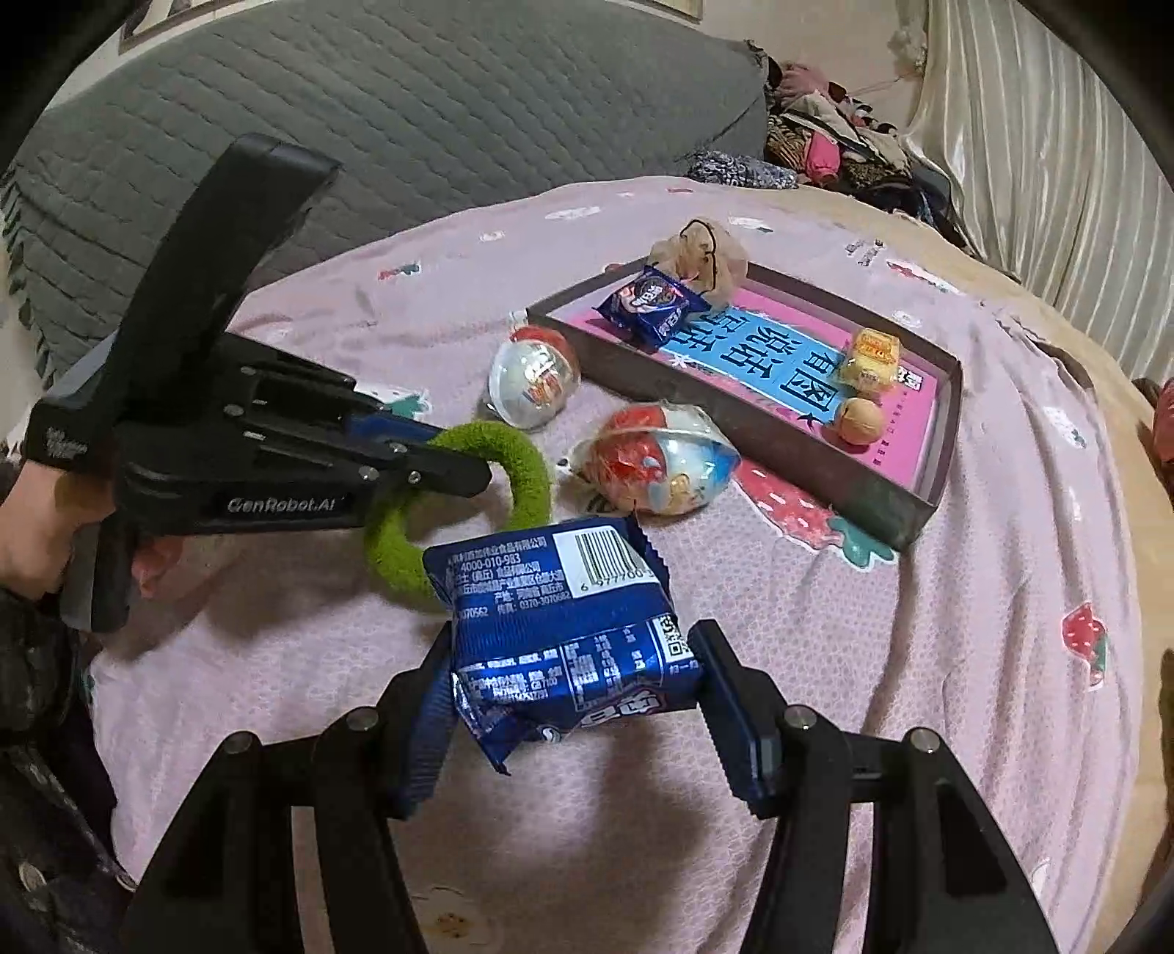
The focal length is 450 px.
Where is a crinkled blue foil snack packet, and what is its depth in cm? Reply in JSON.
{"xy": [569, 637], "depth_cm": 10.0}
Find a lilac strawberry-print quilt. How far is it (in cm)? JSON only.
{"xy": [902, 641], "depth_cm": 15.9}
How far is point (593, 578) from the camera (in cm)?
11.1
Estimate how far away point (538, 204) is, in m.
0.598
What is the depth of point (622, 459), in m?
0.186
